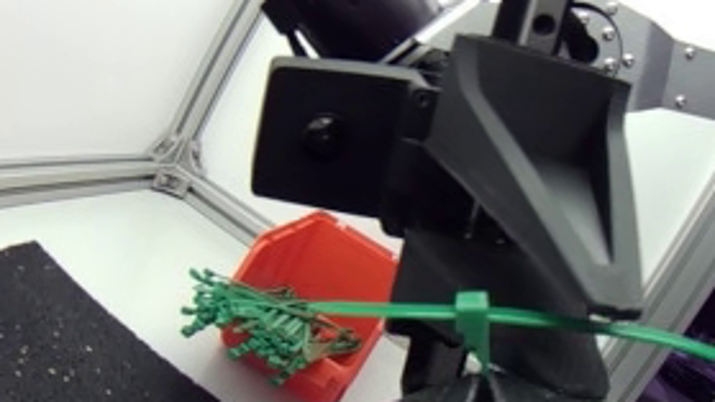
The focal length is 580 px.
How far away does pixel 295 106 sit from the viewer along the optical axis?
6.99 inches

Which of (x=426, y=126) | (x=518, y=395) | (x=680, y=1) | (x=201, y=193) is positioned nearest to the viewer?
(x=518, y=395)

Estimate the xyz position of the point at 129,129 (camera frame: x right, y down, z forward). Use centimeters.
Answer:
(-32.7, -10.2, 77.8)

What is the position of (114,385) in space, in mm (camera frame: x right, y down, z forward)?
(-194, 137, 409)

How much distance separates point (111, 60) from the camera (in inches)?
26.27

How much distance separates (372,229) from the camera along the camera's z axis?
2.734 feet

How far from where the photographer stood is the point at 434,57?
8.67 inches

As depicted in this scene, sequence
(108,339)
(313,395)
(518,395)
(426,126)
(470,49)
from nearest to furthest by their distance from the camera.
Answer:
(518,395), (470,49), (426,126), (108,339), (313,395)

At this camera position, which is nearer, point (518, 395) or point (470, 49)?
point (518, 395)

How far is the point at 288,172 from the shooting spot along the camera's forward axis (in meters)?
0.18

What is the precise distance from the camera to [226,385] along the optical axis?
19.93 inches

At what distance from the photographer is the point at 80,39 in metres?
0.60

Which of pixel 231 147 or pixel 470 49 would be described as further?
pixel 231 147

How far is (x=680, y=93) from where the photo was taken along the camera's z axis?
0.25m

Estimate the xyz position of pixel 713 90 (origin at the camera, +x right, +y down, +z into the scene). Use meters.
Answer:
(0.178, -0.059, 0.252)

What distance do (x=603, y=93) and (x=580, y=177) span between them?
2.4 cm

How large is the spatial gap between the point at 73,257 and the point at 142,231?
14.5cm

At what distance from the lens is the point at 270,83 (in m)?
0.17

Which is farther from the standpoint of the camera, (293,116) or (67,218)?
(67,218)

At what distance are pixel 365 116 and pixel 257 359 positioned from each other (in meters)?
0.42

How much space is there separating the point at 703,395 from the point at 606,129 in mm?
1534

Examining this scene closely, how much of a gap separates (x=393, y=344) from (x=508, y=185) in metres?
0.70

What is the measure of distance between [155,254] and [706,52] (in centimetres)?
60.4
